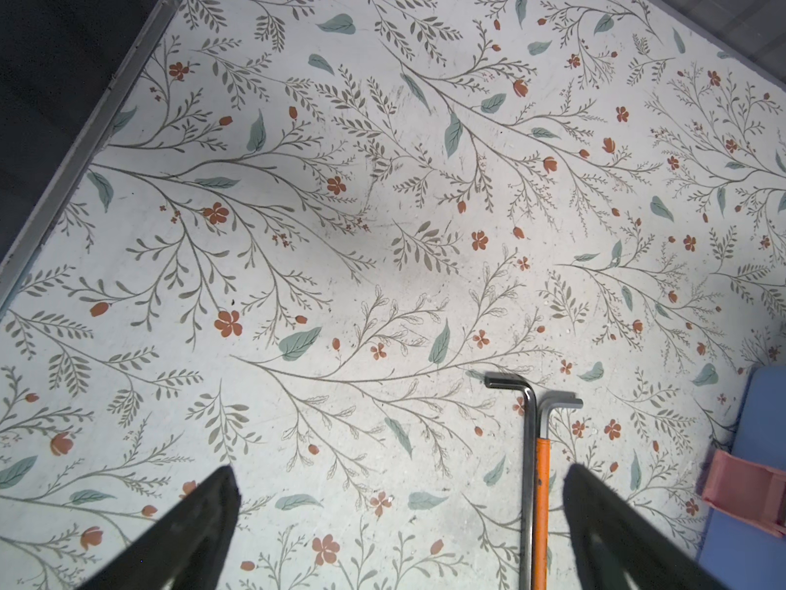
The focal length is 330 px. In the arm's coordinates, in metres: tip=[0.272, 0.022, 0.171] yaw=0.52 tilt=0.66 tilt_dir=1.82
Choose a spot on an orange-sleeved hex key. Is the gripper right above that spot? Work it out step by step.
Orange-sleeved hex key: at (539, 510)
Where the gripper would land: (352, 406)
Gap right in the picture ≈ 0.148 m
Gap up in the picture ≈ -0.079 m
Picture right, in the arm's axes = (cos(yaw), sin(yaw)) = (cos(0.52), sin(0.52)) = (0.868, 0.497)
Picture up, in the arm's axes = (-sin(yaw), cos(yaw)) = (-0.497, 0.868)
Move = gap right × picture right + gap up × picture up = 0.148 × (0.868, 0.497) + (-0.079) × (-0.497, 0.868) = (0.168, 0.005) m
New position = tip + move = (0.272, 0.022) + (0.168, 0.005) = (0.440, 0.027) m
Distance to move = √(0.168² + 0.005²) = 0.168 m
Lined up (within 0.02 m)? 0.168 ≥ 0.02, so no
